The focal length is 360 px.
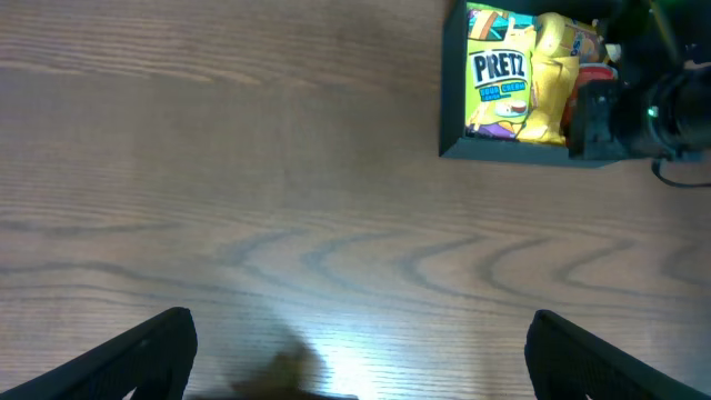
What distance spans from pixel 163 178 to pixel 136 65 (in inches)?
5.97

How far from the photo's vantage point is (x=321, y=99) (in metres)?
0.458

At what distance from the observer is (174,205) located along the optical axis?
0.430m

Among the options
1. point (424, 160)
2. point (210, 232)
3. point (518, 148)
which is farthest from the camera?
point (424, 160)

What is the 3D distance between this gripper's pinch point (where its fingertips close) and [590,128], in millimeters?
301

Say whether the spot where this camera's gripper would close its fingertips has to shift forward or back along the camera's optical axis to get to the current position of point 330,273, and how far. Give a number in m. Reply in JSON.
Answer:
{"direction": "forward", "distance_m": 0.335}

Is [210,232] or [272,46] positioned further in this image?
[272,46]

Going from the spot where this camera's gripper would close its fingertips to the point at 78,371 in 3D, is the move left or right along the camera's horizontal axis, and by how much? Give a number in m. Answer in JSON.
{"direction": "left", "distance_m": 0.047}

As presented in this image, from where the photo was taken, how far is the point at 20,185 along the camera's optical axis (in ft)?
1.385

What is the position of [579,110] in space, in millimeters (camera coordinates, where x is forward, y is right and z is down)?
(310, 190, -78)

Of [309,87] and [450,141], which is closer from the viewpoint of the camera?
[450,141]

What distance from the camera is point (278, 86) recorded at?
457mm

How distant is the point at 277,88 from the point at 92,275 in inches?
12.19

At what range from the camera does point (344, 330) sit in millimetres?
423

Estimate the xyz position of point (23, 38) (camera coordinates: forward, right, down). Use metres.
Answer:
(0.446, -0.418, -0.202)

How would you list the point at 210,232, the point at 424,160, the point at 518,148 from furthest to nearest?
the point at 424,160 → the point at 210,232 → the point at 518,148

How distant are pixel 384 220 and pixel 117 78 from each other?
14.87 inches

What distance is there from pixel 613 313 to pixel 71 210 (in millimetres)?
670

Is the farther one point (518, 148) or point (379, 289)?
point (379, 289)

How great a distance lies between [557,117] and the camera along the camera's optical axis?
1.293 feet

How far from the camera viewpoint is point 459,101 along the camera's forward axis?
406 millimetres

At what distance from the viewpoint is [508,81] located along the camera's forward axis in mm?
392

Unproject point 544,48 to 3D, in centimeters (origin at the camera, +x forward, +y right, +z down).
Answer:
(39.9, 20.7, -17.0)

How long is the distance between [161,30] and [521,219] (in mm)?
518

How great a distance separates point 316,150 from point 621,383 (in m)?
0.411

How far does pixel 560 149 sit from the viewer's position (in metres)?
0.399

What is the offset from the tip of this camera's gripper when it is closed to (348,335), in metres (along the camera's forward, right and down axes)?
(0.327, -0.012, 0.124)
